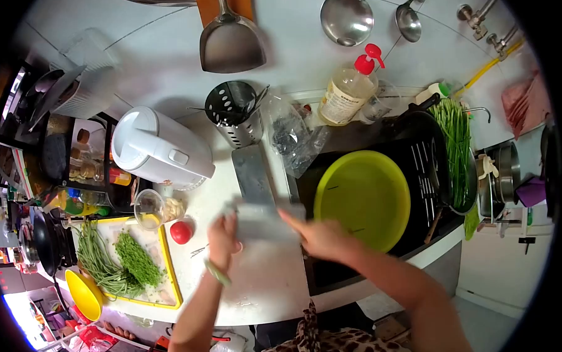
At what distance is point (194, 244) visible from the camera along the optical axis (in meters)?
0.45

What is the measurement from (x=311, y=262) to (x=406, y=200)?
0.39m

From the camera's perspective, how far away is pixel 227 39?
0.20 meters

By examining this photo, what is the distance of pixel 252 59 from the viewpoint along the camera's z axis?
0.24 meters

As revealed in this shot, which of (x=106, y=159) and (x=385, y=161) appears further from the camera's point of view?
(x=385, y=161)

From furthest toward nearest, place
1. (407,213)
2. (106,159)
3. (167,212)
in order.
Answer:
(407,213), (167,212), (106,159)

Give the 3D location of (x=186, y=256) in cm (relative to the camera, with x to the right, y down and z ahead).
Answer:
(-25.4, 22.2, 44.4)

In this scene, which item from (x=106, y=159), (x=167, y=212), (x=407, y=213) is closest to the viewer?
(x=106, y=159)

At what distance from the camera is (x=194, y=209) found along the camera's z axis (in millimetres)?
461

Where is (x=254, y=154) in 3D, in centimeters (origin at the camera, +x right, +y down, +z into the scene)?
(-6.3, -5.1, 44.9)

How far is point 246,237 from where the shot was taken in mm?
435

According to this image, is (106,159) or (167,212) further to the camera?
(167,212)

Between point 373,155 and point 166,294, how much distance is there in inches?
29.68

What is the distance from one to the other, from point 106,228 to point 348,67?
81.4 centimetres

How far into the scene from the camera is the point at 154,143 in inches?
9.36

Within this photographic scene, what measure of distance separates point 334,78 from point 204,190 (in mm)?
407

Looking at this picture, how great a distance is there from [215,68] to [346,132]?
0.44 meters

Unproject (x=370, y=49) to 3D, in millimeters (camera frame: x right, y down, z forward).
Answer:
(157, -213, 246)

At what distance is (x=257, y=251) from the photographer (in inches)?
17.50

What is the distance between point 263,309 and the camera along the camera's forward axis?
1.415 feet

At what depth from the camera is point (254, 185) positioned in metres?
0.44

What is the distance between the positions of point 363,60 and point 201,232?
531mm
